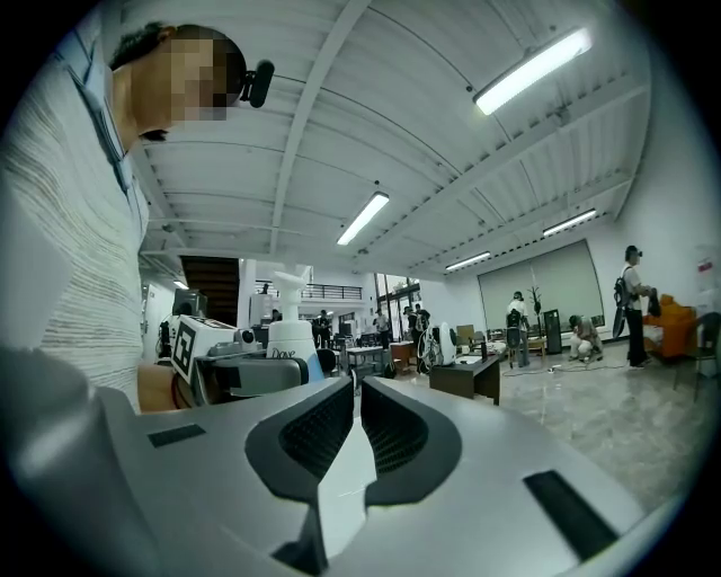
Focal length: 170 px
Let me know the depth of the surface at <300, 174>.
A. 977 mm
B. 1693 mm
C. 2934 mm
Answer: B
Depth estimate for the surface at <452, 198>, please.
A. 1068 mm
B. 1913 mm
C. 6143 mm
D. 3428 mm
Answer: B
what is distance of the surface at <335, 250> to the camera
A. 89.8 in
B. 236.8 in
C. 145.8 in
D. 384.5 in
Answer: C
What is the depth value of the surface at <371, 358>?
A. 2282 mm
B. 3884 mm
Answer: B
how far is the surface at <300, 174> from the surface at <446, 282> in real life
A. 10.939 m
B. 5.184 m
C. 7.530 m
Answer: B
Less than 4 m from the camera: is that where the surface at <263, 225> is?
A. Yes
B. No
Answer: A
